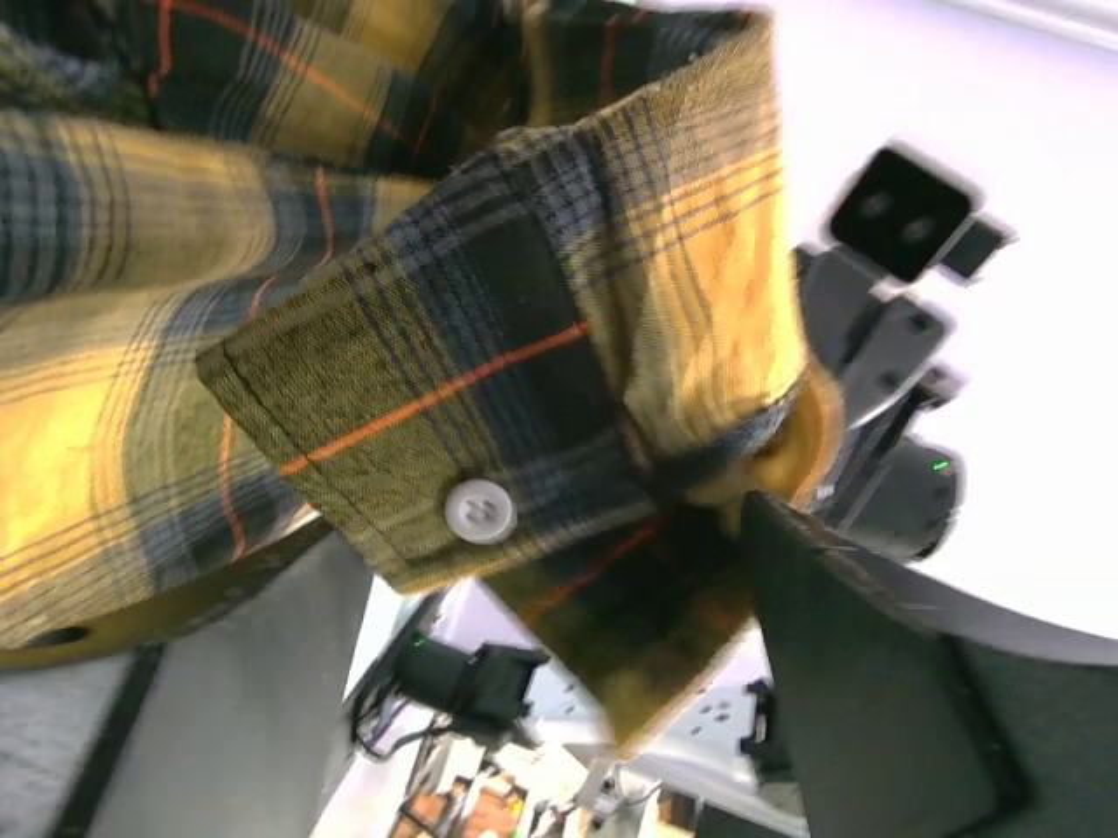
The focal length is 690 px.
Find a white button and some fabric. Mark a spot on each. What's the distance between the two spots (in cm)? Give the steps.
White button: at (479, 507), depth ≈ 12.1 cm
Fabric: at (451, 240), depth ≈ 10.4 cm
Difference across the image ≈ 4.2 cm
Depth difference = 12.1 − 10.4 = 1.7 cm
Distance = √(difference across the image² + depth difference²) = √(4.2² + 1.7²) = 4.5 cm
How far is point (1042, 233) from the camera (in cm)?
63.3
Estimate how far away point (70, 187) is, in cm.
9.4
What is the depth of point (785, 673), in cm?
12.2
